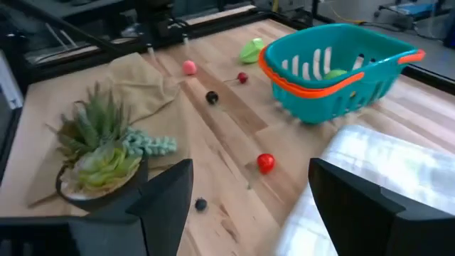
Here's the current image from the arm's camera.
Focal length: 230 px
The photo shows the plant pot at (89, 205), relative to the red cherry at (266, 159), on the left.
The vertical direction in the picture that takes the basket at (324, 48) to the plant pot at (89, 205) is down.
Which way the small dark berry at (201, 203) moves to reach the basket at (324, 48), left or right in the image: right.
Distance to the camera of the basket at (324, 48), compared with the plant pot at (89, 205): farther.
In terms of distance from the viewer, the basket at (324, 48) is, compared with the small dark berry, farther.
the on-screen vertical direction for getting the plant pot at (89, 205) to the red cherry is up
